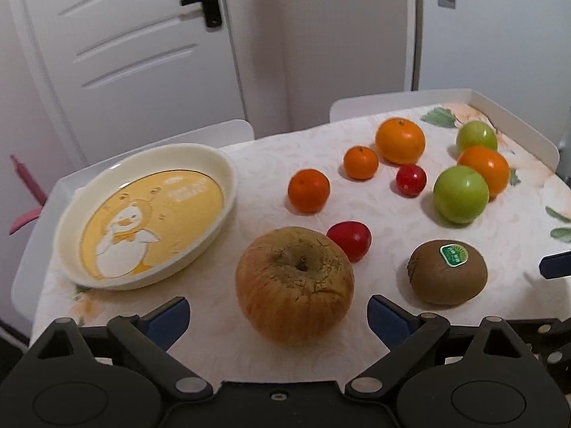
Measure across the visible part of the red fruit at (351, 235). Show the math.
Real span: about 3.1 cm
Edges: (339, 222), (366, 252)
Span in pixels = sqrt((366 - 339)^2 + (252 - 222)^2) = 40 px
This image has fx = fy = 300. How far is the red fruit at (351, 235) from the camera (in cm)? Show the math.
Depth = focal length * real span / span in pixels = 300 * 3.1 / 40 = 23.2 cm
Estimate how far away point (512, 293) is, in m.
0.183
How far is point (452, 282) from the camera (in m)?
0.169
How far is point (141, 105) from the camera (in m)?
1.040
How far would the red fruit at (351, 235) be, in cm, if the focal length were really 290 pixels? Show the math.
Depth = focal length * real span / span in pixels = 290 * 3.1 / 40 = 22.5 cm
